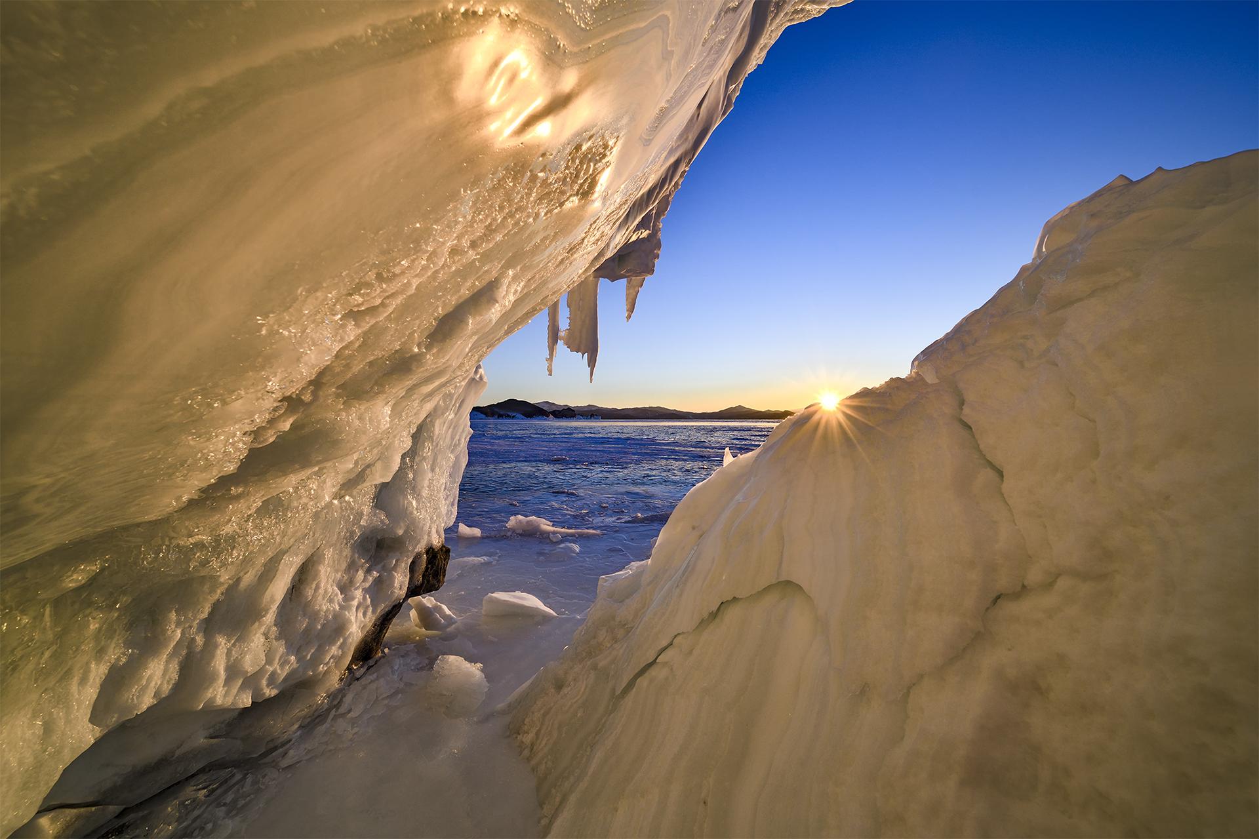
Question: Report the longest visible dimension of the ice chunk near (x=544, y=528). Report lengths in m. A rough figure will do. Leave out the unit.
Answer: 0.7

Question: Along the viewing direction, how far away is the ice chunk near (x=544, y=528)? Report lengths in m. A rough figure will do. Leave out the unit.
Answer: 3.7

